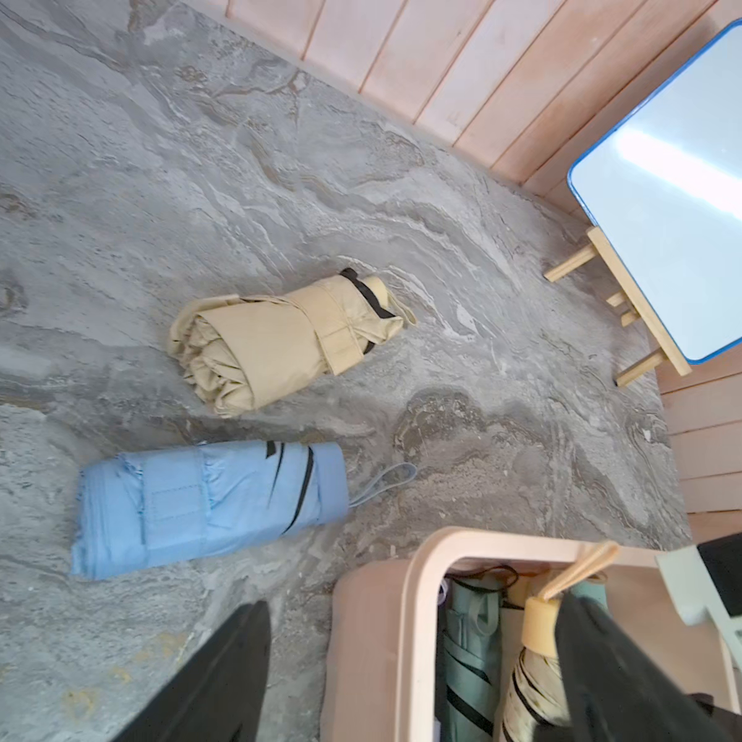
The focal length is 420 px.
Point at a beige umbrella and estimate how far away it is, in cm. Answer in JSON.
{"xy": [250, 346], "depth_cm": 25.6}
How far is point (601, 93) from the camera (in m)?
0.51
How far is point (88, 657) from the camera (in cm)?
22.1
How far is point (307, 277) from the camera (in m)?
0.36
